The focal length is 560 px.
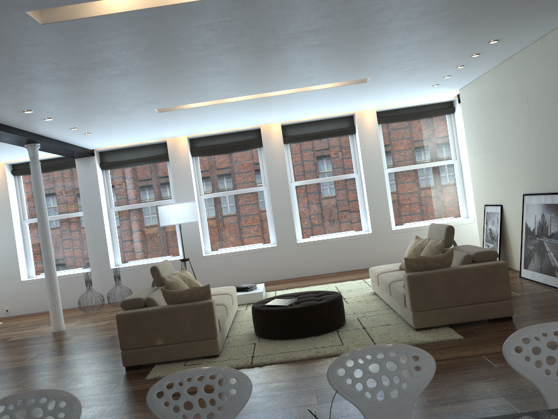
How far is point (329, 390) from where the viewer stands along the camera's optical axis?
4.28 m

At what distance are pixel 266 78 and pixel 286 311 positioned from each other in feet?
9.25

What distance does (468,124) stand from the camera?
959 cm

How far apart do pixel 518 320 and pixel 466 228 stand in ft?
17.8

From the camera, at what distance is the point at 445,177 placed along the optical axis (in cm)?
1115

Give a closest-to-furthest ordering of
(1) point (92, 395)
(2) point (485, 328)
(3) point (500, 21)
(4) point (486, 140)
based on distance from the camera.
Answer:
(1) point (92, 395) < (2) point (485, 328) < (3) point (500, 21) < (4) point (486, 140)

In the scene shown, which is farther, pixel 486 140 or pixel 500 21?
pixel 486 140

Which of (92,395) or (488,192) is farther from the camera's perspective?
(488,192)

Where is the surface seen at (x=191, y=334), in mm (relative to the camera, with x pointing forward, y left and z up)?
(5606, 880, -1258)

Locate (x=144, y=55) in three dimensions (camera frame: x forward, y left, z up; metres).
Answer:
(5.16, 1.25, 1.42)

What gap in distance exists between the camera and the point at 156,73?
19.2 feet

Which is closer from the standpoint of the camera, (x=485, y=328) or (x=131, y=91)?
(x=485, y=328)

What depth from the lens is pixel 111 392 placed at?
16.3ft

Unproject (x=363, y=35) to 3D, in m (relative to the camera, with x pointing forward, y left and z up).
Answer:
(5.57, -0.84, 1.72)

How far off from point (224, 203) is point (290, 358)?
622cm

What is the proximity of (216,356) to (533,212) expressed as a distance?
4625 mm

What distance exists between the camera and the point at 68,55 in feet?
15.8

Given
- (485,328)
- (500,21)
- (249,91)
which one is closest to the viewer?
(485,328)

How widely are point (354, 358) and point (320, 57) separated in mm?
4539

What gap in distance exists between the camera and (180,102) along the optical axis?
293 inches

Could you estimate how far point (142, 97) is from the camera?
683 cm

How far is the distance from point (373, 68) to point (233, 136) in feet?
14.8

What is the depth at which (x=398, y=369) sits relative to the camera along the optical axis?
223 centimetres
